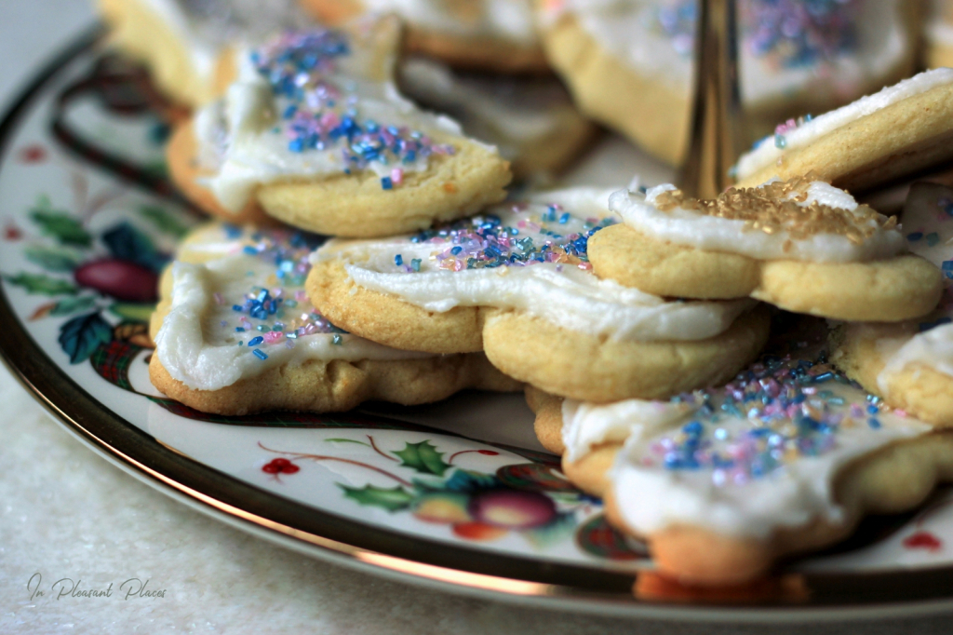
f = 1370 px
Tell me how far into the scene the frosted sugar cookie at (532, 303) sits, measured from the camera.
~224 mm
